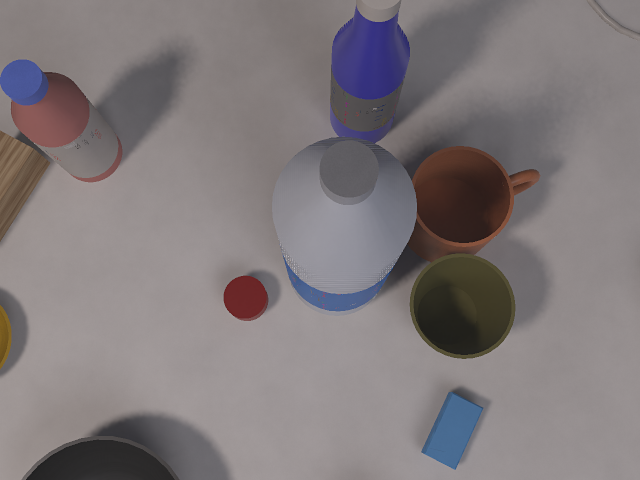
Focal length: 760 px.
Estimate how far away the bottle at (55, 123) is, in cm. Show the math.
True span ≈ 5.4 cm
Edges: (35, 144), (84, 95)
Span in pixels = sqrt((84 - 35)^2 + (144 - 95)^2) = 69 px
Depth = focal length * true span / span in pixels = 760 * 5.4 / 69 = 59.5 cm
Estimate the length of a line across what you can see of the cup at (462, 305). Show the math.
True span ≈ 8.3 cm
Edges: (424, 268), (500, 343)
Span in pixels = sqrt((500 - 424)^2 + (343 - 268)^2) = 107 px
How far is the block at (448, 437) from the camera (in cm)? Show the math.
True span ≈ 5.7 cm
Edges: (438, 460), (466, 399)
Span in pixels = sqrt((466 - 438)^2 + (460 - 399)^2) = 67 px
Depth = focal length * true span / span in pixels = 760 * 5.7 / 67 = 64.7 cm
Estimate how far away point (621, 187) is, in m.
0.704
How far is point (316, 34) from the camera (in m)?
0.734
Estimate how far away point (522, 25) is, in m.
0.735
